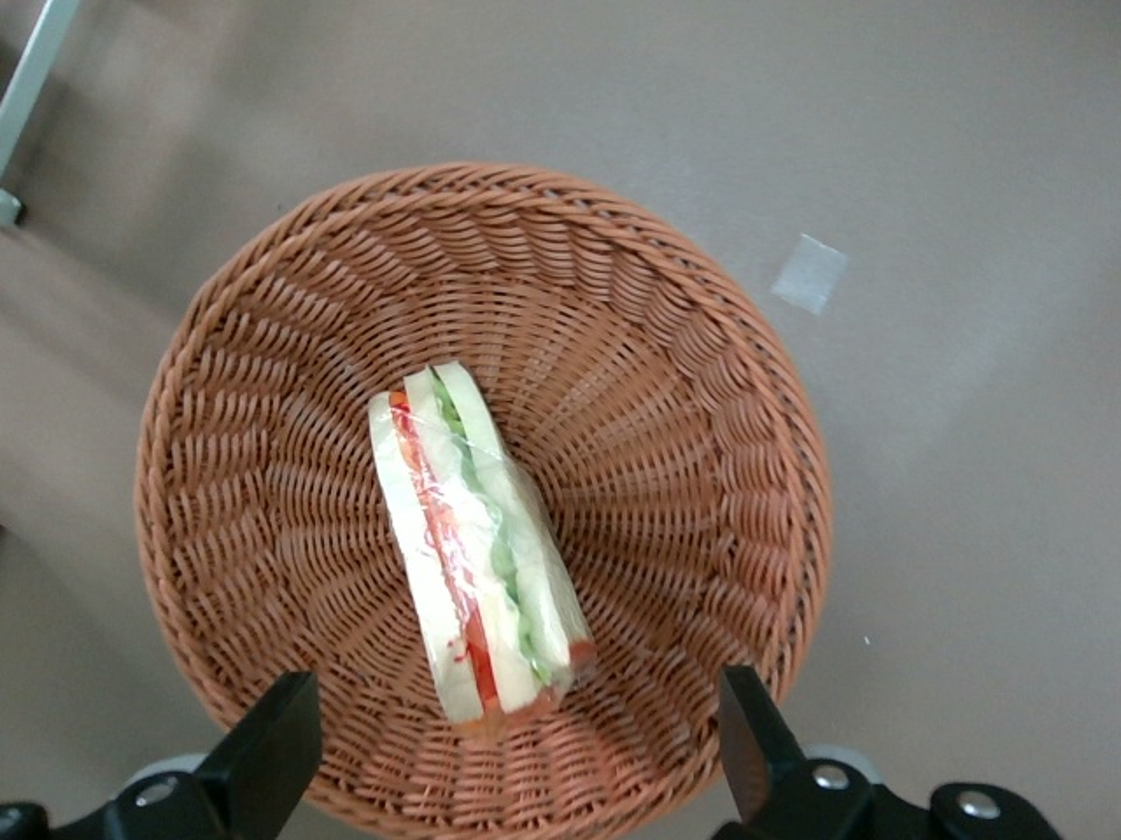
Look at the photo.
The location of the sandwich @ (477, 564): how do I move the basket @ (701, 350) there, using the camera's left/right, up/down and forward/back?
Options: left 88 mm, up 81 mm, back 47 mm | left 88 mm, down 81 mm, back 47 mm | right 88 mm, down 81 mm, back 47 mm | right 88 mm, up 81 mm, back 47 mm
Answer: left 88 mm, down 81 mm, back 47 mm
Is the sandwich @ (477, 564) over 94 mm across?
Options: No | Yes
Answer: No
